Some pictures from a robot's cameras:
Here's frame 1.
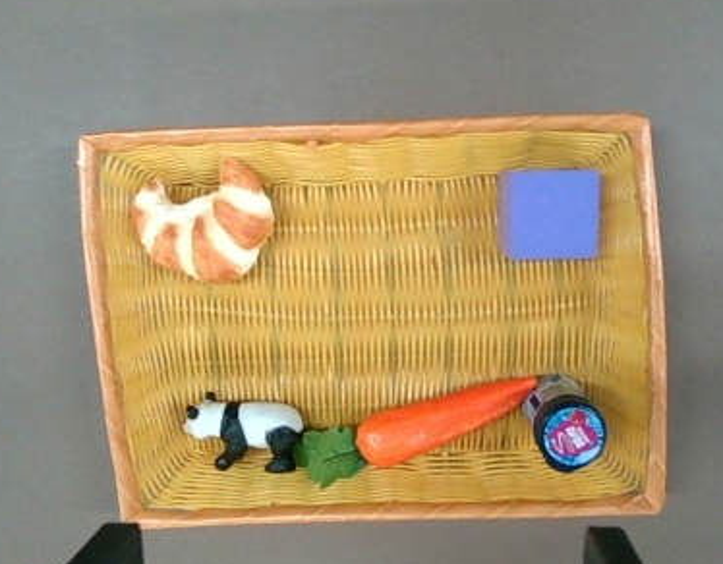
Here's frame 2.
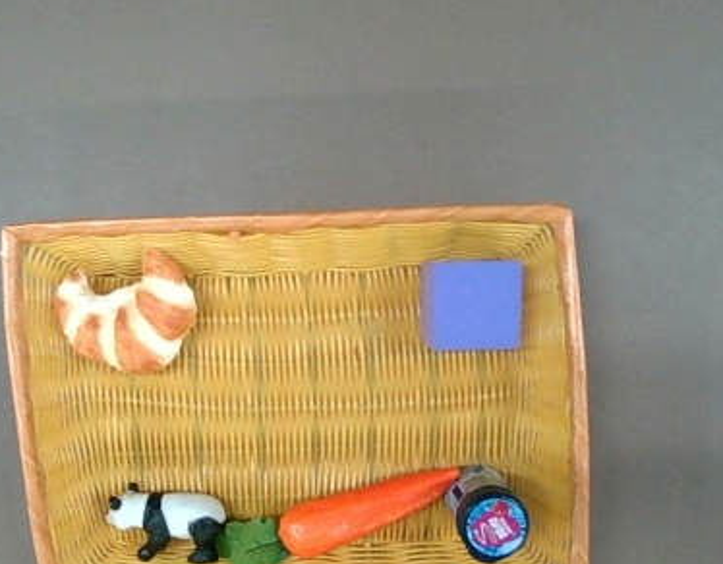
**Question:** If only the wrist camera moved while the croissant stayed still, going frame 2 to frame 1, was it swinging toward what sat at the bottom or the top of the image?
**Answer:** the bottom

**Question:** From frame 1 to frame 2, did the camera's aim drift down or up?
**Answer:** up

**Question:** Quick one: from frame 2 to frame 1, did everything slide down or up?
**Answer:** up

